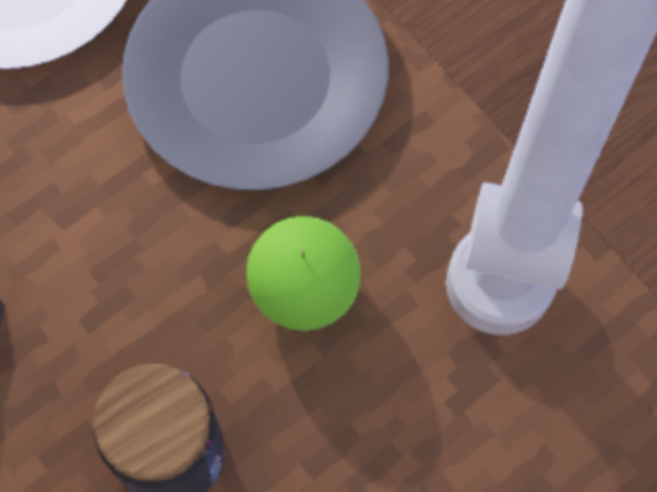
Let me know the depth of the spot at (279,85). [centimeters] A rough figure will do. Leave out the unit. 98
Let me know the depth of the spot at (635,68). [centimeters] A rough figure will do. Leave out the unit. 62
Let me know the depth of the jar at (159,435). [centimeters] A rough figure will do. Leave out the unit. 77
